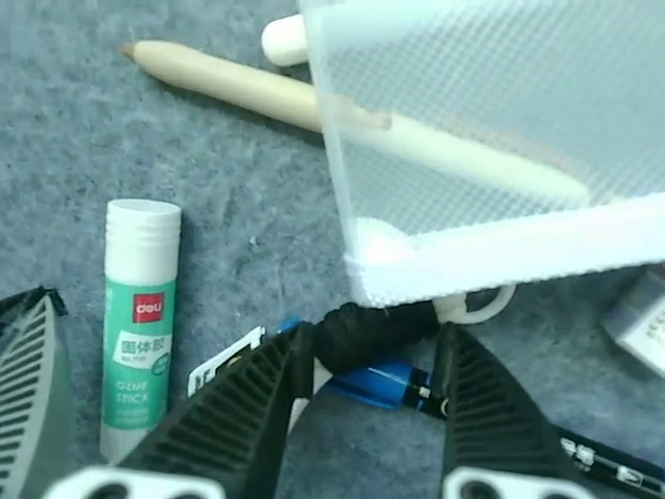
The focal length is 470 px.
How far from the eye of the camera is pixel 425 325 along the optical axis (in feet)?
0.408

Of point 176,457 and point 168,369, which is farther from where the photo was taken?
point 168,369

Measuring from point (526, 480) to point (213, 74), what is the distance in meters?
0.115

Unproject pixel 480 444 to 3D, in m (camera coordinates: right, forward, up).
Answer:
(0.025, 0.085, -0.035)

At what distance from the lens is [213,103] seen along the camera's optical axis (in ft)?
0.442

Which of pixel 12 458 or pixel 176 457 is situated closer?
pixel 176 457

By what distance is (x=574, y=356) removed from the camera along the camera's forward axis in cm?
12.6

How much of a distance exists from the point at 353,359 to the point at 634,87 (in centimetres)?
9.5

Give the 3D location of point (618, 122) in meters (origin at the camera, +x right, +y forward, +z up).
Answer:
(0.066, 0.113, 0.031)

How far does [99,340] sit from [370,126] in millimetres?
117

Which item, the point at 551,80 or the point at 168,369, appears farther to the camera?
the point at 168,369

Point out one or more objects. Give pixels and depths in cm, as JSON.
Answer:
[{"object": "pouch", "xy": [499, 135], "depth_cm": 11.7}, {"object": "beige pencil", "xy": [217, 79], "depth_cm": 12.4}]

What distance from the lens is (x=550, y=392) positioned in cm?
12.9

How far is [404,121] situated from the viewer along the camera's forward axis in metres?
0.117

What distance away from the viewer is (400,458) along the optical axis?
14.4 cm

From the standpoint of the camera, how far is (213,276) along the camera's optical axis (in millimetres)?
145

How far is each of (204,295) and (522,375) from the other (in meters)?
0.097

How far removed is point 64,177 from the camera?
0.150m
